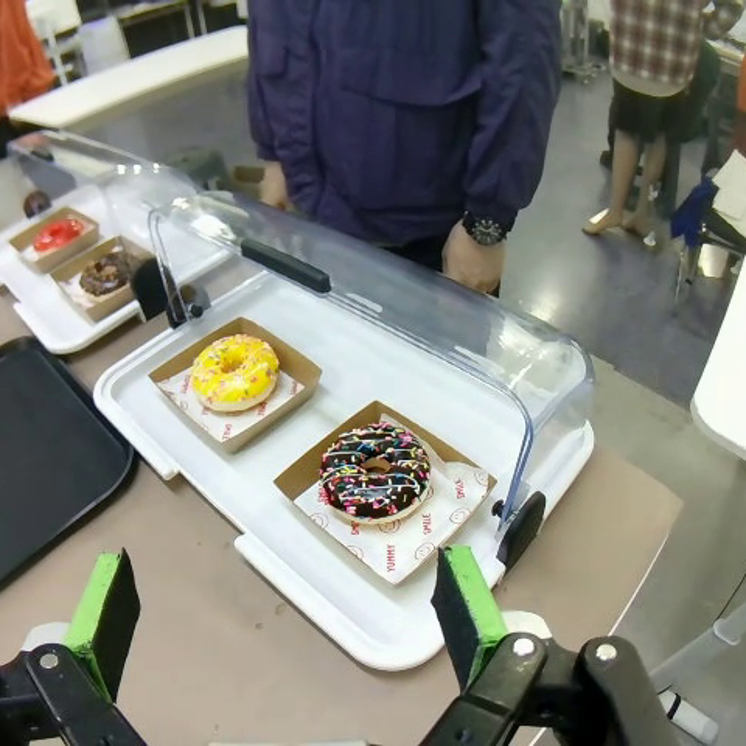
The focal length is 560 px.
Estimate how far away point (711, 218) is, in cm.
164.2
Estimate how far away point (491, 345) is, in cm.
35.1
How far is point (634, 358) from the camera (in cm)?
180.0
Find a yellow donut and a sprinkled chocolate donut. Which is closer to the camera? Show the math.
Yellow donut: pixel (235, 373), depth ≈ 56.4 cm
Sprinkled chocolate donut: pixel (376, 467), depth ≈ 46.1 cm
Compare the depths: 46.1 < 56.4
Closer to the camera: sprinkled chocolate donut
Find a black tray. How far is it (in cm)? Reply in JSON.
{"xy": [6, 457], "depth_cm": 56.2}
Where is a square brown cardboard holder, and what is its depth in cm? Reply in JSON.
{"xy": [297, 366], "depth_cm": 58.2}
